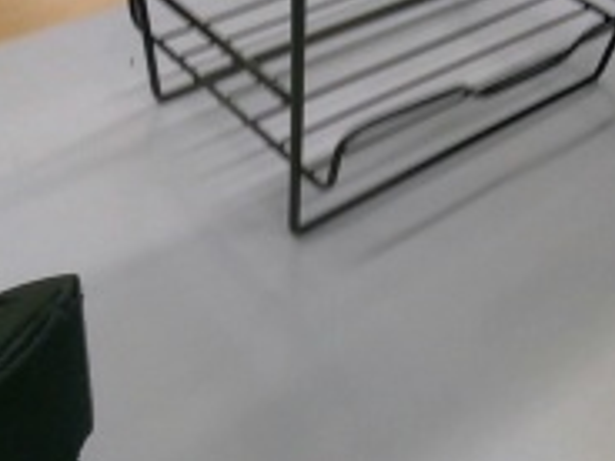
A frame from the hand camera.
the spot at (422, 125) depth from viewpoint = 13.4in
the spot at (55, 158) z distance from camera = 12.2in
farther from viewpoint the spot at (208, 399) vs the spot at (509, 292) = The spot at (509, 292)
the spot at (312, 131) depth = 13.1in
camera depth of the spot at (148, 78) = 13.9in
